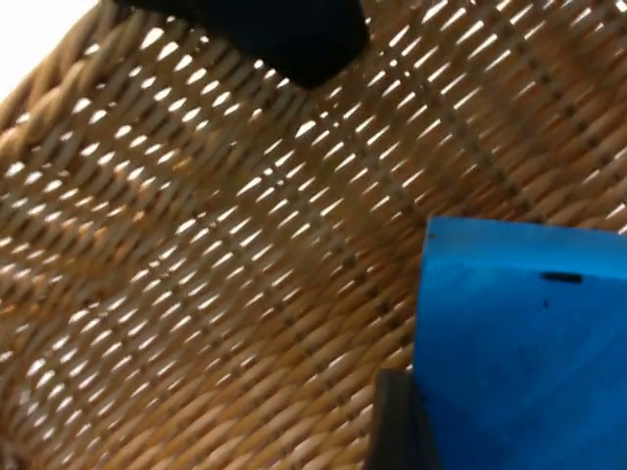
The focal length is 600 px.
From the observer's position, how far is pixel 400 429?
0.092 m

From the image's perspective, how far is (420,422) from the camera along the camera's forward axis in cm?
9.5

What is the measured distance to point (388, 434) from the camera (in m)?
0.091

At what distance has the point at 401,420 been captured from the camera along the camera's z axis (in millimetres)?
95

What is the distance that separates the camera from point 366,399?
0.181 metres

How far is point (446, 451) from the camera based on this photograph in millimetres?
113

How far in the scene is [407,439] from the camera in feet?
0.294
